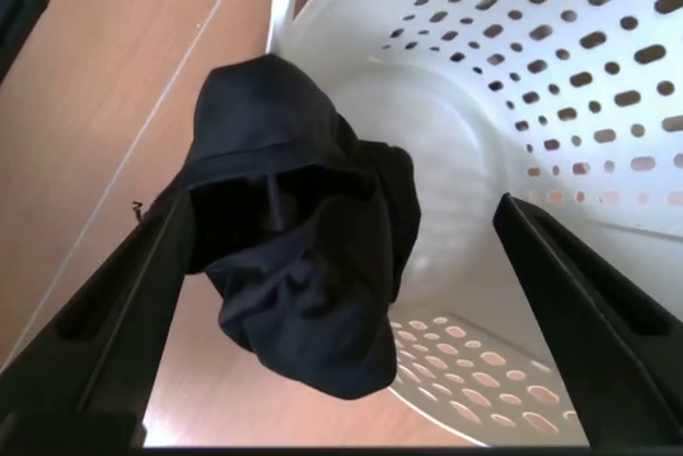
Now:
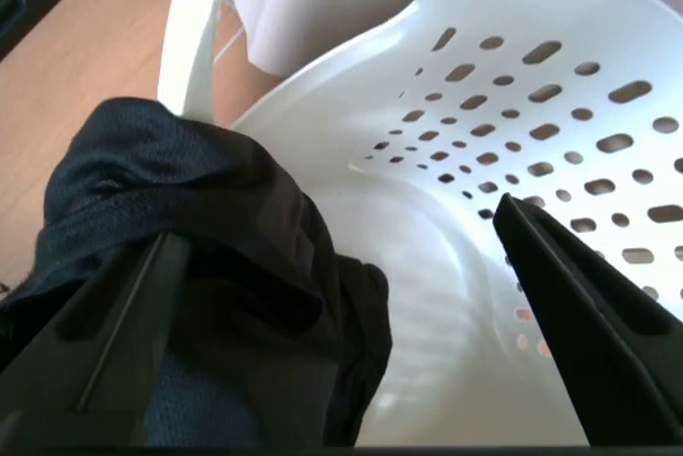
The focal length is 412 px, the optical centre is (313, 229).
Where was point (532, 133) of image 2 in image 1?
[532, 2]
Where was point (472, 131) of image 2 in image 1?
[480, 9]
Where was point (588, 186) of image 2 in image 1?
[584, 46]
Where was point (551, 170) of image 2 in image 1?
[552, 36]
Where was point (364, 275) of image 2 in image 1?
[392, 157]
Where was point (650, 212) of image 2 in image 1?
[637, 60]
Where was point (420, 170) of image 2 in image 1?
[437, 56]
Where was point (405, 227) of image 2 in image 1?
[426, 113]
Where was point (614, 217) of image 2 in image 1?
[609, 71]
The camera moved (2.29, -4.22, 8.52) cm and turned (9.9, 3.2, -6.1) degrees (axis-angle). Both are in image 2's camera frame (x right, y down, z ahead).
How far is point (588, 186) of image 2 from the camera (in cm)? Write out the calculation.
Same point in image 1: (584, 46)
Lens distortion: too large to triangulate
Depth ≈ 33.3 cm
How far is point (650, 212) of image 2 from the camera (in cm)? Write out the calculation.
Same point in image 1: (637, 60)
Lens distortion: too large to triangulate
Depth ≈ 30.6 cm
